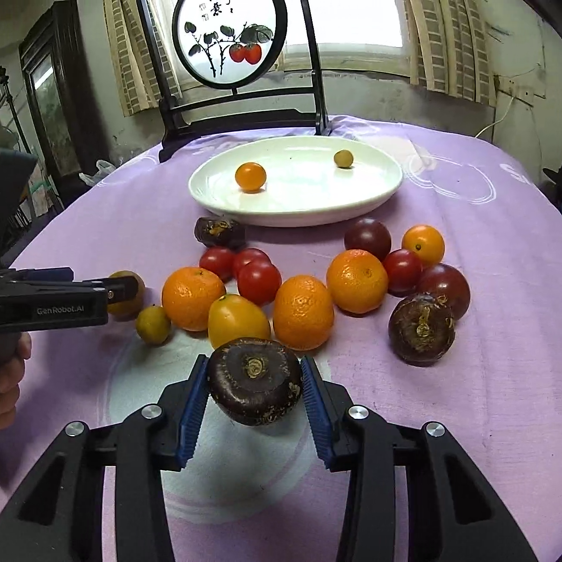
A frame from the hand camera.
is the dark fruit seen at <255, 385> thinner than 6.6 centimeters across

Yes.

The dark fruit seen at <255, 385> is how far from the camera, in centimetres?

10.2 centimeters.

